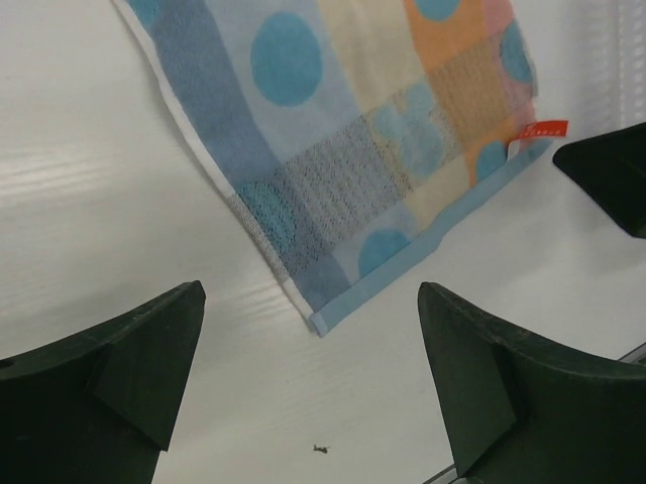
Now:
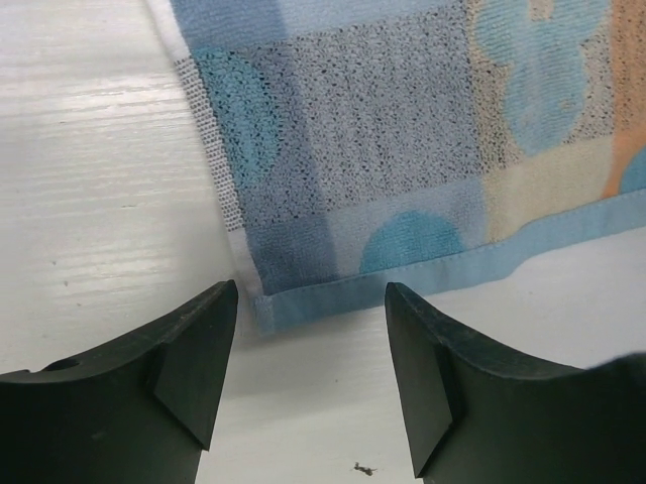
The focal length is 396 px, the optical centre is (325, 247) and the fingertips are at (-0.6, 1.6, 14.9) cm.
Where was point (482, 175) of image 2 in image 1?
[403, 199]
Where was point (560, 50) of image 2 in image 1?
[419, 122]
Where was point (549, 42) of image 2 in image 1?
[411, 120]
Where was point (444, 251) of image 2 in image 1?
[400, 247]
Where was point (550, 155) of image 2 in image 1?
[435, 175]
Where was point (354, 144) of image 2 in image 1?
[333, 207]
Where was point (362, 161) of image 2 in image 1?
[340, 215]
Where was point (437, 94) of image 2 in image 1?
[365, 165]
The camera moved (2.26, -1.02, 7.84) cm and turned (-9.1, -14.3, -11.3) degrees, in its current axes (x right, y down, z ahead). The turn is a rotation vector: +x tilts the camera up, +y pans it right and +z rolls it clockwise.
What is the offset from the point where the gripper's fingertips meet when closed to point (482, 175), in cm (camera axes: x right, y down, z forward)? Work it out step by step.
In image 1: (403, 199)
Lens distortion: too large to triangulate
Depth ≈ 15.4 cm
Right of the camera = (x − centre x) × depth ÷ focal length = (482 − 325) × 15.4 ÷ 396 = 6.1 cm
Down from the camera = (y − centre y) × depth ÷ focal length = (175 − 247) × 15.4 ÷ 396 = -2.8 cm
From the fingertips = (right, down, depth) − fingertips = (6.1, -2.8, 15.4) − (-0.6, 1.6, 14.9) = (6.7, -4.4, 0.5) cm
Would closing now pinch that exact spot? no
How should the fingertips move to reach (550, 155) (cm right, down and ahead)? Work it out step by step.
In image 1: (435, 175)
Lens distortion: too large to triangulate
Depth ≈ 15.6 cm
Right of the camera ≈ 9.0 cm
Down from the camera ≈ -3.7 cm
From the fingertips = (right, down, depth) − fingertips = (9.0, -3.7, 15.6) − (-0.6, 1.6, 14.9) = (9.6, -5.3, 0.7) cm
Would closing now pinch that exact spot? no
